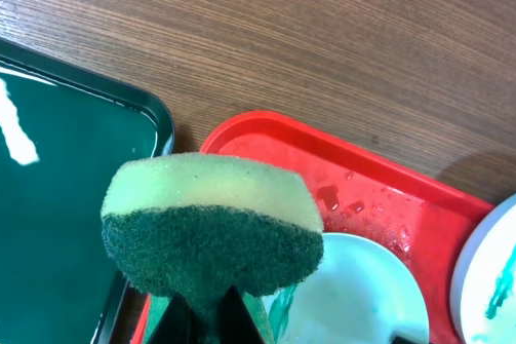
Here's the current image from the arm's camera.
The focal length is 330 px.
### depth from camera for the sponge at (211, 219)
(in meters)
0.077

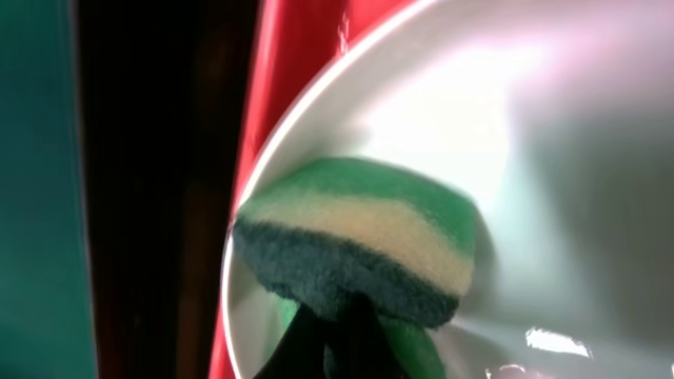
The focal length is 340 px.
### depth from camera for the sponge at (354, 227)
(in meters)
0.081

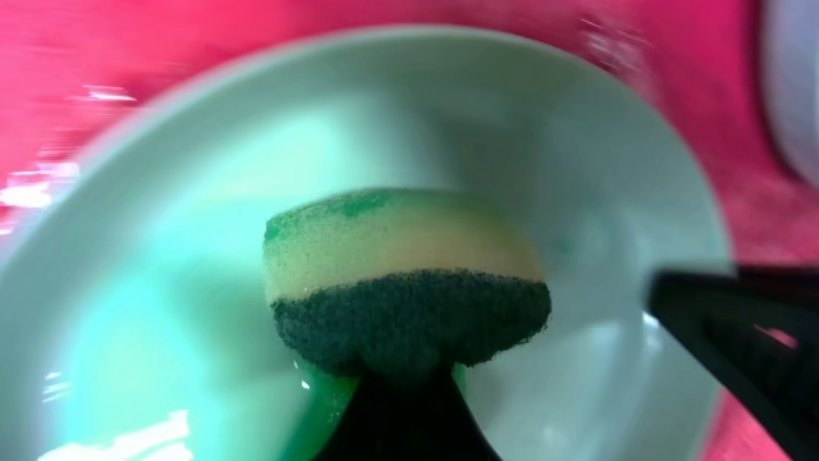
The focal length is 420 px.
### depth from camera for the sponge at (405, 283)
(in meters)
0.083

